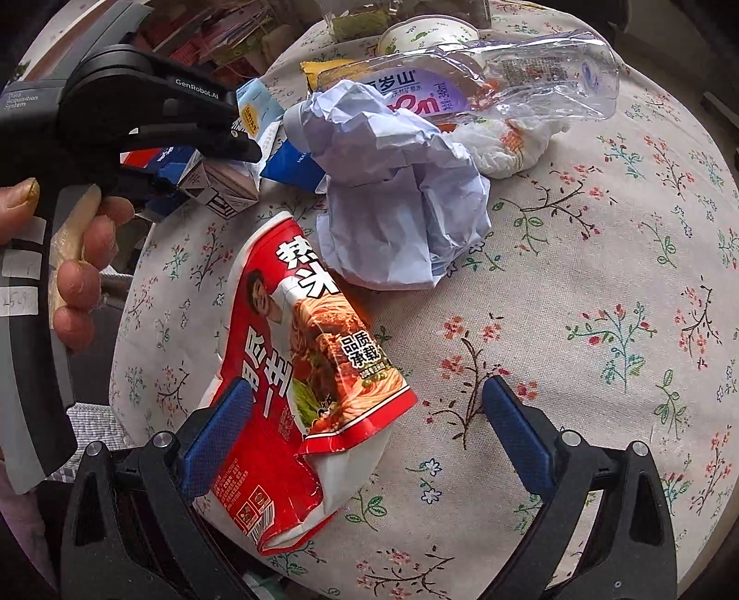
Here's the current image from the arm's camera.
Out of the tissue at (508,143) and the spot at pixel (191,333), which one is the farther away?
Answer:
The spot at pixel (191,333) is farther.
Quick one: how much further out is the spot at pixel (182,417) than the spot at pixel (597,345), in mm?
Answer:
64 millimeters more distance.
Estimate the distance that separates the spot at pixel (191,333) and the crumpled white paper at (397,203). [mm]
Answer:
About 169 millimeters.
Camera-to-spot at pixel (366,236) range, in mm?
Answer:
Estimated at 113 millimeters.
